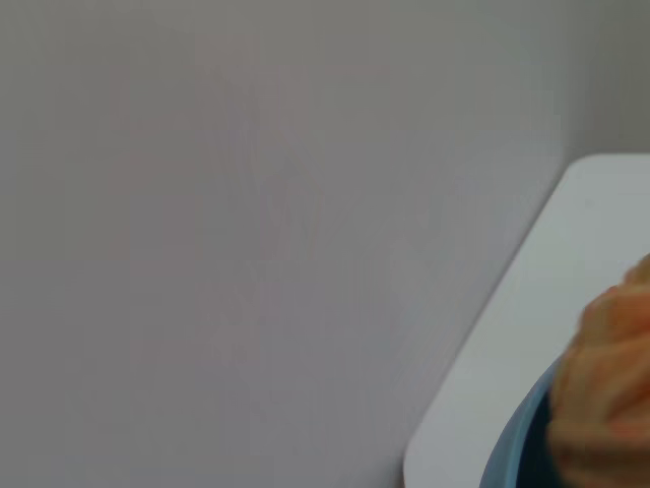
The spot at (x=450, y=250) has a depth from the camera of 45.9 centimeters.
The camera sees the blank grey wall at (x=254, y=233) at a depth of 30.4 centimeters.
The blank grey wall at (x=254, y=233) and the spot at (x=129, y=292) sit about 7.2 centimeters from each other.
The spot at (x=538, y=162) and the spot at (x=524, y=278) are 11.8 centimeters apart.
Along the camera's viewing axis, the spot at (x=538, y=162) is 57.0 centimeters out.
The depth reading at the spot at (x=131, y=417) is 25.9 centimeters.
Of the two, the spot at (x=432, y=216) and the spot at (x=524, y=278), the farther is the spot at (x=524, y=278).
